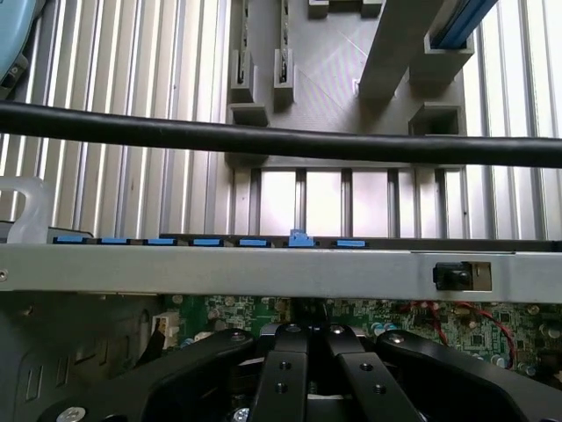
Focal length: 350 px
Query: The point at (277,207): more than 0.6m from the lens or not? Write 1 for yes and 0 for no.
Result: 0
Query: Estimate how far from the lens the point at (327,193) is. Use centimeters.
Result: 29.7
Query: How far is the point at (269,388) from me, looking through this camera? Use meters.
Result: 0.079
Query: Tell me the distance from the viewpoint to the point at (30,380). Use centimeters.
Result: 14.9
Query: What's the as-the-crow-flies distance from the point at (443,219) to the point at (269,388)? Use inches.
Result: 10.0
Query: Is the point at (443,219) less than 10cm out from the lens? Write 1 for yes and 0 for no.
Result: 0
